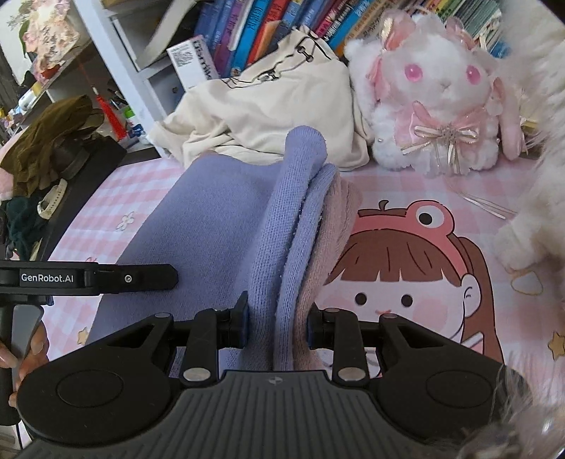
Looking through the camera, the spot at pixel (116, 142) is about 20.6 in away.
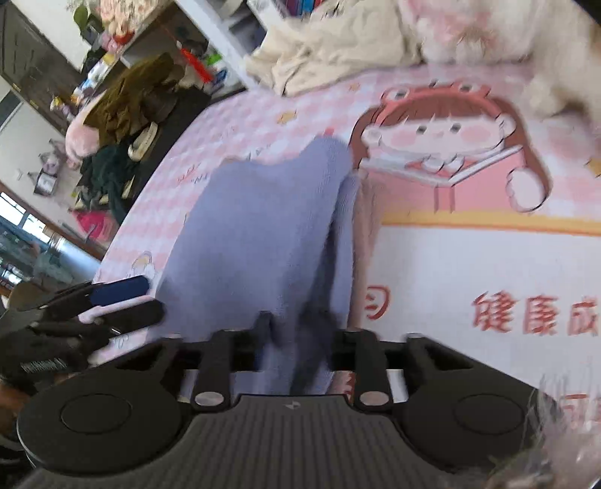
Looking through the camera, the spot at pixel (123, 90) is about 20.4 in away.
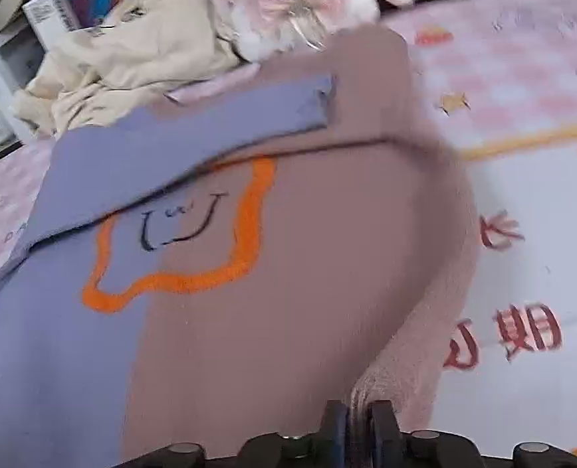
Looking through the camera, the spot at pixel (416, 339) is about 6.1 in away.
